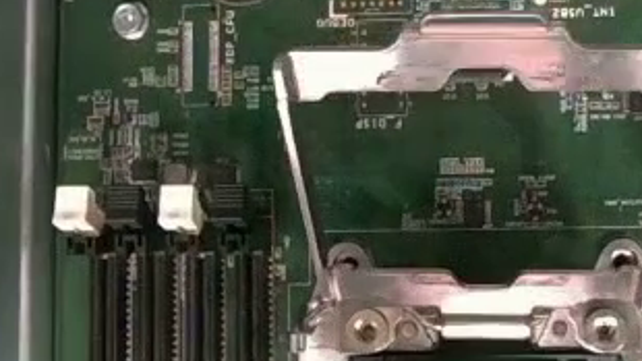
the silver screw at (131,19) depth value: 173 millimetres
